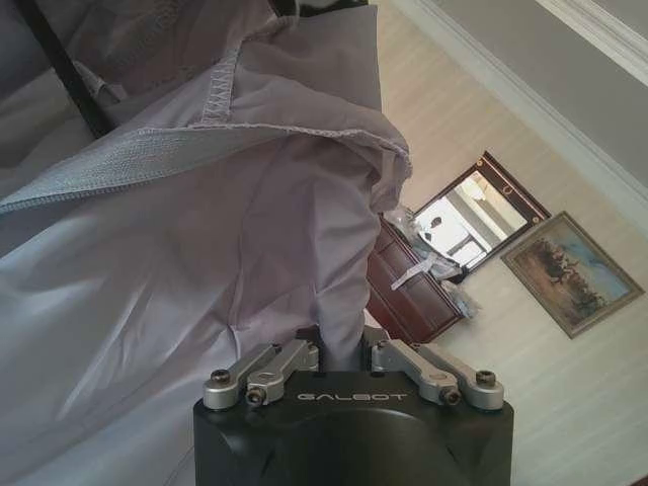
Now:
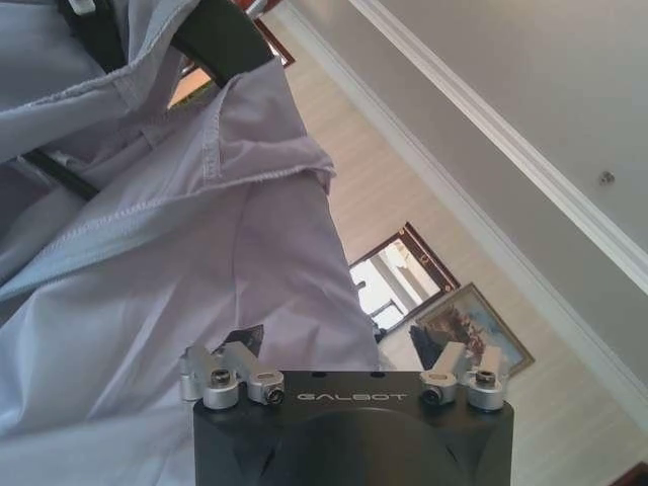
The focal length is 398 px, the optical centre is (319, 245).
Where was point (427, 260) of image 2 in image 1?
[511, 191]
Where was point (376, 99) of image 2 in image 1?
[441, 14]
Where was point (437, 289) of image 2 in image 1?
[524, 221]
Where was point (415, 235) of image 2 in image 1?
[495, 165]
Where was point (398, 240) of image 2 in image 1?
[476, 172]
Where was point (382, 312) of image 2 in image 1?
[461, 249]
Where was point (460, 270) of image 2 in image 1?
[549, 198]
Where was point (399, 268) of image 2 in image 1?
[478, 202]
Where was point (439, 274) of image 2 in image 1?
[525, 205]
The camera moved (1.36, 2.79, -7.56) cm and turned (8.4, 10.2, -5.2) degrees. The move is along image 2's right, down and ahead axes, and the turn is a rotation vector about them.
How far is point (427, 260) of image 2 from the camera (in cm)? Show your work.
Match in image 1: (511, 191)
Lens distortion: small
Without the rotation = (511, 191) rotated by (-8.4, -10.2, 5.2) degrees = (430, 265)
Parallax in y = 265 - 260 = 5 px, too small to triangulate
Depth ≈ 363.4 cm
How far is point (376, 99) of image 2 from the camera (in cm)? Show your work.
Match in image 1: (441, 14)
Lens distortion: small
Without the rotation = (441, 14) rotated by (-8.4, -10.2, 5.2) degrees = (377, 101)
Parallax in y = 101 - 99 = 2 px, too small to triangulate
Depth ≈ 420.8 cm
